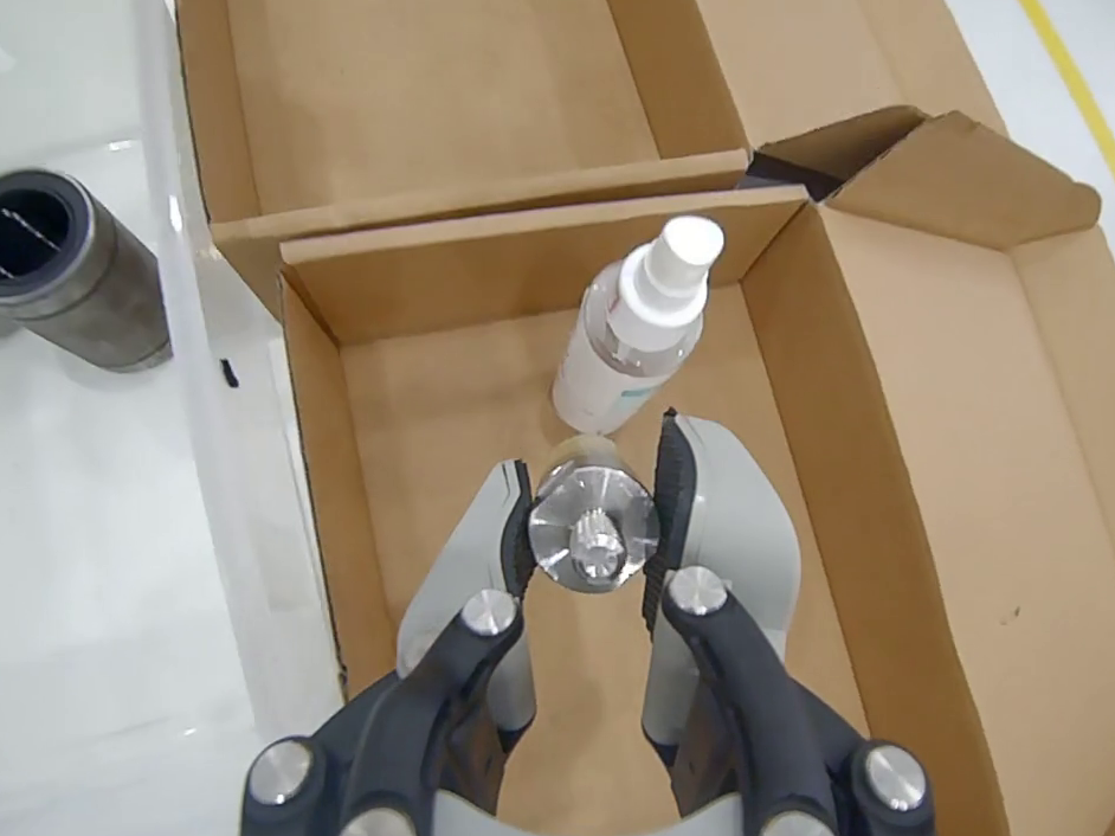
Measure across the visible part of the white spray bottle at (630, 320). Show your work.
Physical span ~ 3.9 cm
Edges: (581, 304), (696, 343)
Span in the image = sqrt((696 - 581)**2 + (343 - 304)**2) = 121 px
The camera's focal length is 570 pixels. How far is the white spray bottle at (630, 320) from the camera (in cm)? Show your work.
Distance = focal length * physical span / span in the image = 570 * 3.9 / 121 = 18.4 cm
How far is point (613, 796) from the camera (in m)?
0.243
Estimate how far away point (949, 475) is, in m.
0.239
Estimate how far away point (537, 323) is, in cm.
27.3
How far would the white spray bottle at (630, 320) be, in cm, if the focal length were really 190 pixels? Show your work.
Distance = focal length * physical span / span in the image = 190 * 3.9 / 121 = 6.1 cm
